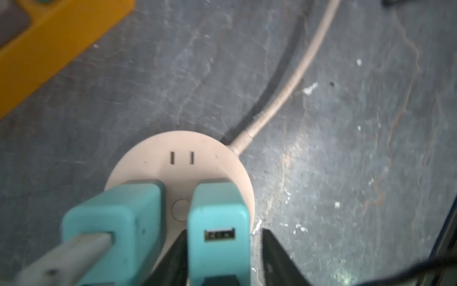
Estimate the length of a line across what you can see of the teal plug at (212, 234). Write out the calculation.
Physical size: about 2.5 cm
Edge pixels: (187, 234), (249, 234)
Size in pixels = 249 - 187 = 62 px
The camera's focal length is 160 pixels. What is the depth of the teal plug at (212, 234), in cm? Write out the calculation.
Distance from the camera = focal length * physical size / size in pixels = 160 * 2.5 / 62 = 6.5 cm
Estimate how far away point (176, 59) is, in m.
0.133
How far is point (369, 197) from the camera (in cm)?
15.3
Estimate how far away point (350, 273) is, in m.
0.151
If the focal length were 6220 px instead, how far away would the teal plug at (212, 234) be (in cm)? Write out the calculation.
Distance from the camera = focal length * physical size / size in pixels = 6220 * 2.5 / 62 = 250.8 cm
